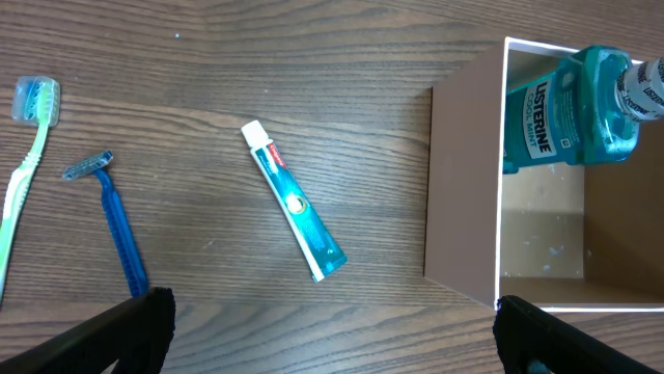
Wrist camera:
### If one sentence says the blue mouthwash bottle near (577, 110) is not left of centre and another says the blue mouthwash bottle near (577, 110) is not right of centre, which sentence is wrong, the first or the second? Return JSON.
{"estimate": "the second"}

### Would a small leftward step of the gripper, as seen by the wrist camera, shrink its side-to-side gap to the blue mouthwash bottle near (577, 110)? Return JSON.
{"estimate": "no"}

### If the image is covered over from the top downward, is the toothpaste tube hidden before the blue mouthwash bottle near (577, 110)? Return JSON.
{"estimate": "no"}

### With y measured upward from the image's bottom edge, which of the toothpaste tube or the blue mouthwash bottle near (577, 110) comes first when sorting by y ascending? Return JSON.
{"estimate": "the toothpaste tube"}

